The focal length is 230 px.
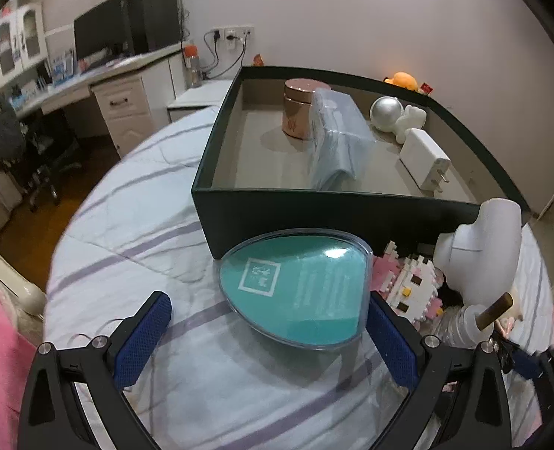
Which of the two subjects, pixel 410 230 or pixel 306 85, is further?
pixel 306 85

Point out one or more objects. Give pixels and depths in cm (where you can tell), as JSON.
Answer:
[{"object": "white charger", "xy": [424, 161], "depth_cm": 16.9}, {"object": "white brick model", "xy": [414, 287], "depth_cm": 9.9}, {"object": "rose-gold jar", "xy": [299, 109], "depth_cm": 19.2}, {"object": "teal heart-shaped clear box", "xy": [299, 291]}, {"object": "dark green tray", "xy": [305, 211], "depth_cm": 10.0}, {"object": "bagged blue pack", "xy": [335, 139], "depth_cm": 12.0}]

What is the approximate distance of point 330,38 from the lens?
2.931 ft

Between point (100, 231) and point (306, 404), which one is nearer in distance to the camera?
point (306, 404)

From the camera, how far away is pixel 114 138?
34.93 inches

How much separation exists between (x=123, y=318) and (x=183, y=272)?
4.6 cm

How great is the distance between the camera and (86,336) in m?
0.09

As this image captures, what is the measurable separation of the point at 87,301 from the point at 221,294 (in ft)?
0.29

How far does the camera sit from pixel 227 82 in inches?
43.56

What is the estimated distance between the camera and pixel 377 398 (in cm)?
8.4

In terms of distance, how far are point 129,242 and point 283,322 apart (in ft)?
0.37

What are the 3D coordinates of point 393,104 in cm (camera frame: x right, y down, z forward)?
(13.8, -14.0, 21.4)

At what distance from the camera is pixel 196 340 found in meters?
0.10

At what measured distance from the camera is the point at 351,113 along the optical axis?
138mm

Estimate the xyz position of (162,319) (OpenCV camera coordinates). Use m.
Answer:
(-0.055, 0.046, 0.094)

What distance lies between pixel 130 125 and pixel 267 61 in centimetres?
80.3

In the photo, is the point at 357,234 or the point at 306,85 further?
the point at 306,85

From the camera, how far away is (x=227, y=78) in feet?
3.71
